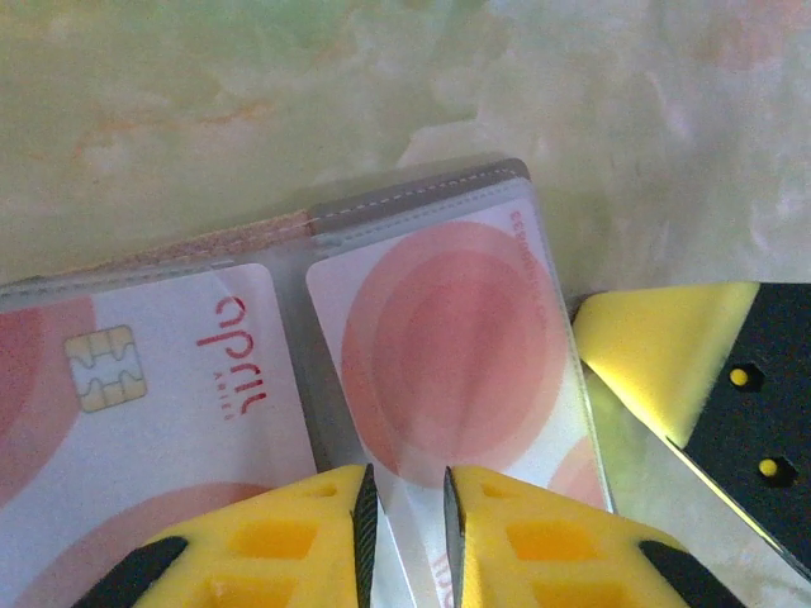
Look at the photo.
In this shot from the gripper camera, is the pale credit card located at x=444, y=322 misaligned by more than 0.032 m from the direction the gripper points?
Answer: no
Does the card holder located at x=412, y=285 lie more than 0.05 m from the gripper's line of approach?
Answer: no
